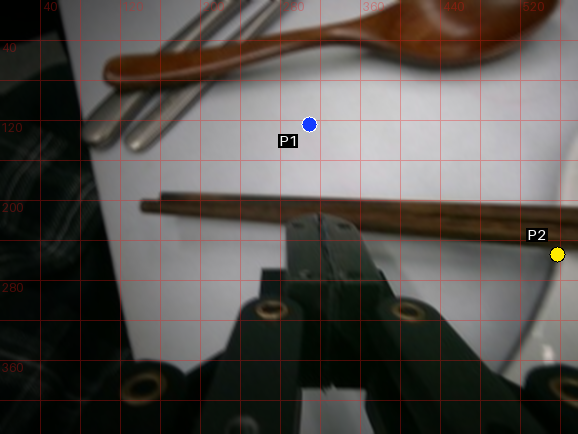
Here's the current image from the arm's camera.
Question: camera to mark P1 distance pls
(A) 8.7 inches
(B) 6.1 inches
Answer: B

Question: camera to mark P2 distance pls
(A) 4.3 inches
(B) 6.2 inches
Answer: A

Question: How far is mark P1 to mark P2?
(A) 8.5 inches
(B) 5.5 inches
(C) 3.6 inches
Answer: C

